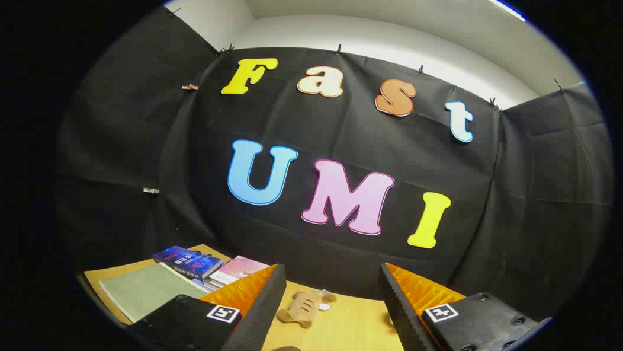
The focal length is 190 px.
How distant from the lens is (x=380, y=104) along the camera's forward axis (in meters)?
0.814

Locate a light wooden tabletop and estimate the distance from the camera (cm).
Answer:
(345, 328), 41.3 cm

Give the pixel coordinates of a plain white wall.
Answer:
(366, 31)

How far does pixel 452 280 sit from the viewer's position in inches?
24.39

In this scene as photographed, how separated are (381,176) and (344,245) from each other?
360 mm

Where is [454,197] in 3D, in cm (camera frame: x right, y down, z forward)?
(63.1, 10.2, 69.0)

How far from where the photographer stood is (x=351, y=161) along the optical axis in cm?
79.2

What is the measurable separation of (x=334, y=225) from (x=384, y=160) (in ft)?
1.222

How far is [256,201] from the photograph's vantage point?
33.68 inches

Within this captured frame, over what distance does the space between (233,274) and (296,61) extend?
1203 mm

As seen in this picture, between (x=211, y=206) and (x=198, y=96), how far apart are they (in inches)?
31.98

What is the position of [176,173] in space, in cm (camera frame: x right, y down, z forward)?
(-82.5, -3.0, 97.0)

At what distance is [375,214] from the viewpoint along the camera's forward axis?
0.743 m

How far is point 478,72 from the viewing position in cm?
75.0

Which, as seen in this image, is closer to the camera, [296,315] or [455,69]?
[296,315]

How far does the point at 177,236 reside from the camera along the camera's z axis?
0.948m

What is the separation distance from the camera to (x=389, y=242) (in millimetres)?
714

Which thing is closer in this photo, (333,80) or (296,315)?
(296,315)

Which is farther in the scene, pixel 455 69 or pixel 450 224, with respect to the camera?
pixel 455 69
